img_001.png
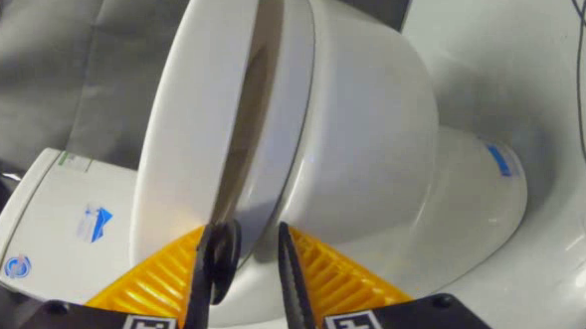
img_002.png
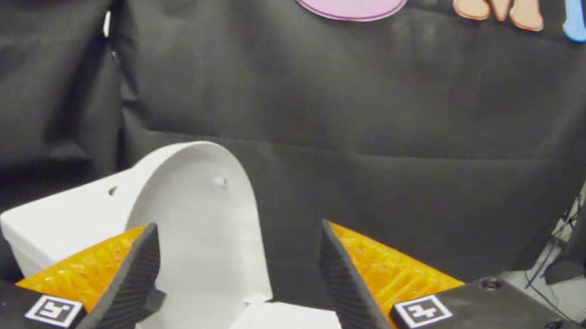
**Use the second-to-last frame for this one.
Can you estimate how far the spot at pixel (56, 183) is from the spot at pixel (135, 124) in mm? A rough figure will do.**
318mm

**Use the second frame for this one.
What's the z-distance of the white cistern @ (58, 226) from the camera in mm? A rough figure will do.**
266mm

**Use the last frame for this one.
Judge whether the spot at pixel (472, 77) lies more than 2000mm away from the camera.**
no

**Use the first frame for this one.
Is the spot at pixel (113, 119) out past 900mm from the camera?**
no

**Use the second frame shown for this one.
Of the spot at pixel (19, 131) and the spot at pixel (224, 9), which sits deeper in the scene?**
the spot at pixel (224, 9)

